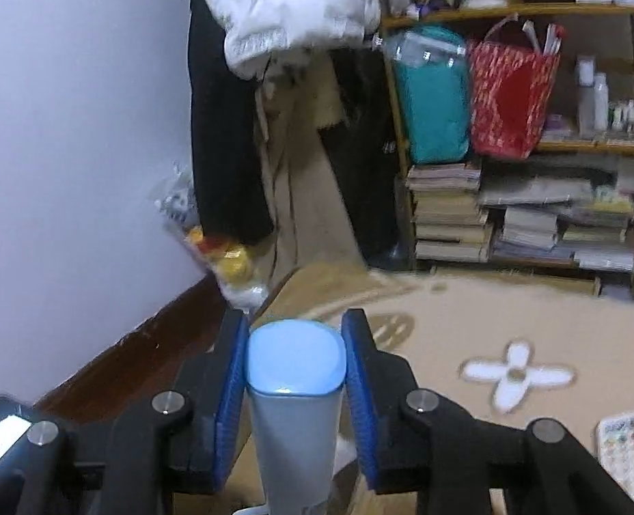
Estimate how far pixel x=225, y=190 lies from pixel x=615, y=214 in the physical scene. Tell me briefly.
Pixel x=615, y=214 and pixel x=225, y=190 sit about 39.7 in from each other.
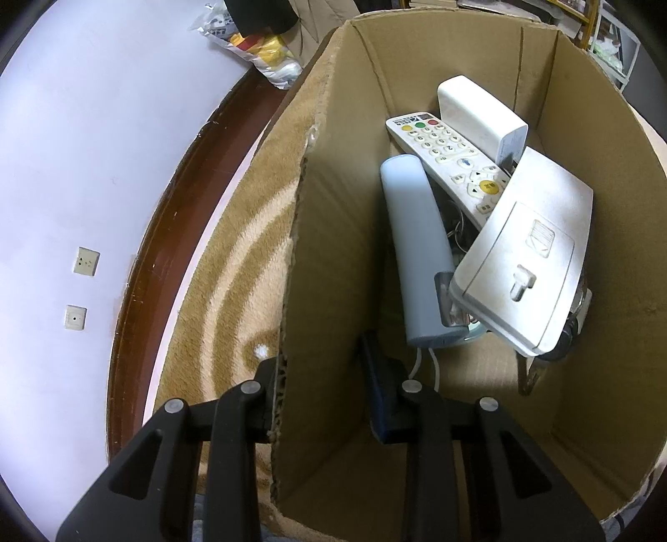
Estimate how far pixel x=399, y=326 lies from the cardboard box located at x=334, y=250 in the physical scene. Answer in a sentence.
The cardboard box located at x=334, y=250 and pixel x=399, y=326 sit about 3.1 in from each other.
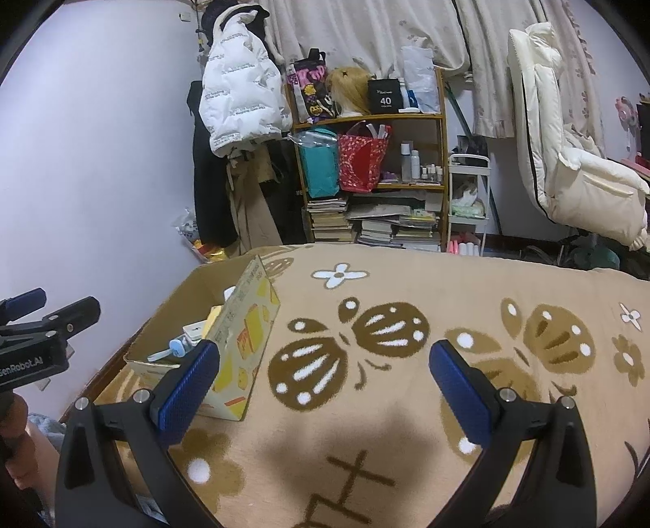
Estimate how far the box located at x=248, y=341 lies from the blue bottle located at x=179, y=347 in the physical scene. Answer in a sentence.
The blue bottle located at x=179, y=347 and the box located at x=248, y=341 sit about 4.3 in from each other.
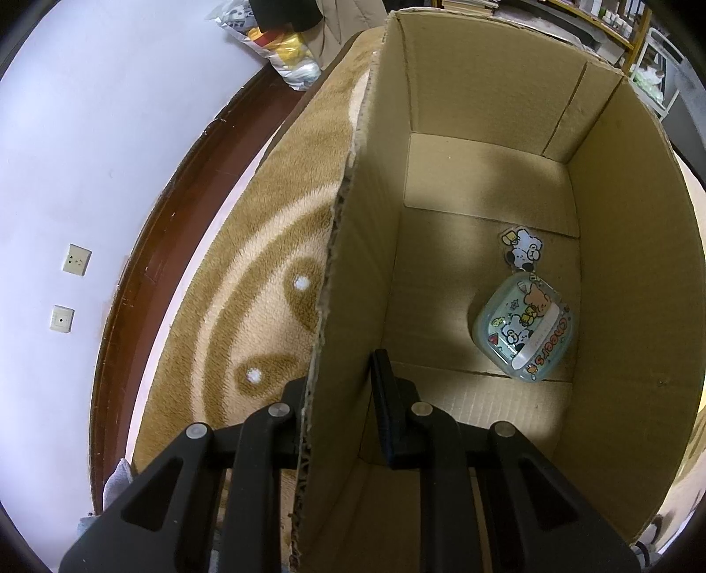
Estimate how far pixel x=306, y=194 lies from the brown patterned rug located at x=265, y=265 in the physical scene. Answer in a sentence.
The brown patterned rug located at x=265, y=265 and pixel x=306, y=194 sit about 2.5 in from each other.
